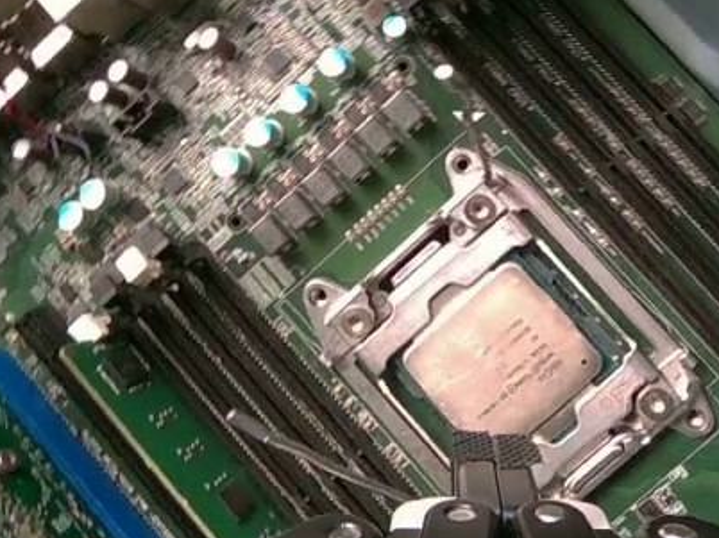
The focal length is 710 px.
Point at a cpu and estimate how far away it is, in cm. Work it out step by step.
Position in the image: (501, 354)
Edge pixels: (440, 412), (560, 307)
Apparent size = sqrt((560 - 440)**2 + (412 - 307)**2) = 159 px
Real size ~ 4.3 cm
Distance from the camera = focal length * real size / apparent size = 710 * 4.3 / 159 = 19.2 cm
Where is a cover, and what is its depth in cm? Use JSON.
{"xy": [387, 308], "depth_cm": 19.8}
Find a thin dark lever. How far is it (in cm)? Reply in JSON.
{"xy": [312, 456], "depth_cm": 19.6}
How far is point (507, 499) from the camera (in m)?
0.122
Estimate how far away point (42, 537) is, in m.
0.177
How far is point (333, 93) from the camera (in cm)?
20.4
